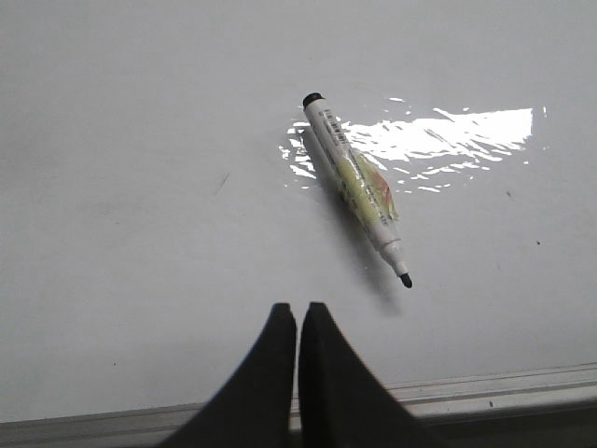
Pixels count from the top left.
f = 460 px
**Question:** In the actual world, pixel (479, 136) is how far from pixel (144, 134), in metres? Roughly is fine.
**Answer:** Approximately 0.22 metres

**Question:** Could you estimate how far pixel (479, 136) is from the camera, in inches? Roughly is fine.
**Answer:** Approximately 12 inches

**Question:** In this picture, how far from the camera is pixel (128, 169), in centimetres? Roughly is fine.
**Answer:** Approximately 29 centimetres

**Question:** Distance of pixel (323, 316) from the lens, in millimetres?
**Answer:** Approximately 104 millimetres

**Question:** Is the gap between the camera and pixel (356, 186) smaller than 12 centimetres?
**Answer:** No

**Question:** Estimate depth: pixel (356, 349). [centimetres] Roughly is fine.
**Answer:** Approximately 25 centimetres

